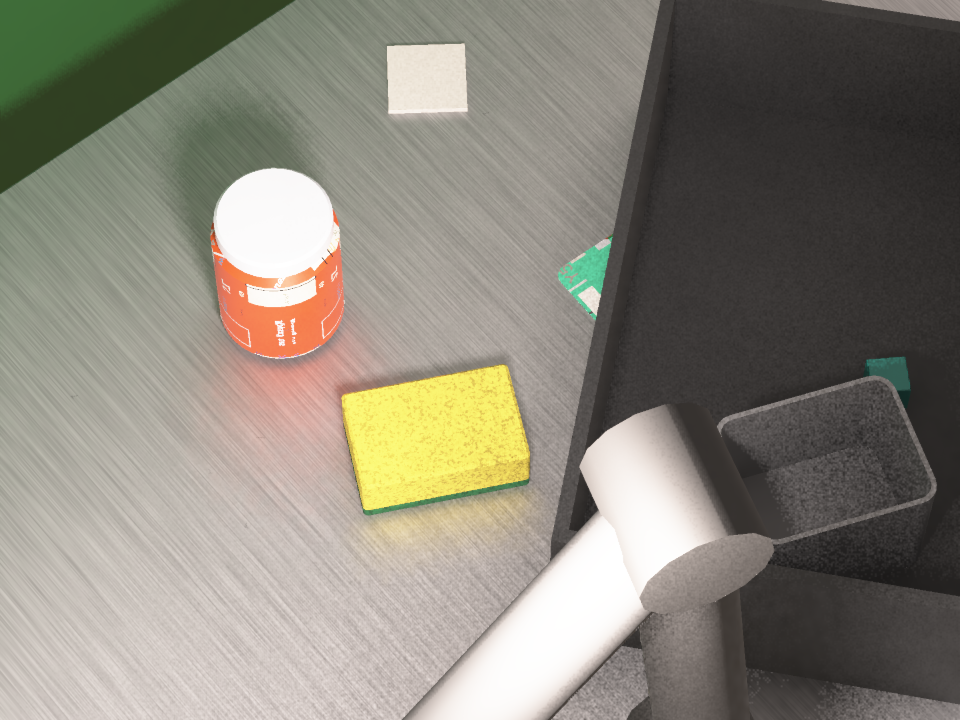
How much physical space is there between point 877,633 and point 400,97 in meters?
0.51

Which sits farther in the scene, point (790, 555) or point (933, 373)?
point (933, 373)

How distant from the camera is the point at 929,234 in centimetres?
206.7

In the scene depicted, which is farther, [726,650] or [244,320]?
[244,320]

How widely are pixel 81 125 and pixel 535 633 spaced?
0.97 meters

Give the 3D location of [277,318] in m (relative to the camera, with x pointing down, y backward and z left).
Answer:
(-0.025, -1.976, 0.123)

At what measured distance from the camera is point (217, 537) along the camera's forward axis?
196.2cm

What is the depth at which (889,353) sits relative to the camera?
79.65 inches

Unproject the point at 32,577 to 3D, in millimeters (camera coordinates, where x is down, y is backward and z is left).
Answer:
(130, -1948, 267)

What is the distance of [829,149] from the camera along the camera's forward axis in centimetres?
210.0

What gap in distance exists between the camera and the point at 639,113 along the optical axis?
197.2cm

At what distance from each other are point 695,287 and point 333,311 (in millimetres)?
230

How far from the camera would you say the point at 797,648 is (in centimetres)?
188.4

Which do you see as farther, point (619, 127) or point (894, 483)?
point (619, 127)

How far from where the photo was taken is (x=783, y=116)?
2.11 meters

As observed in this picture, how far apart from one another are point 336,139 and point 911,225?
0.37 meters

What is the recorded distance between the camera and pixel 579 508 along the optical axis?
1.90m
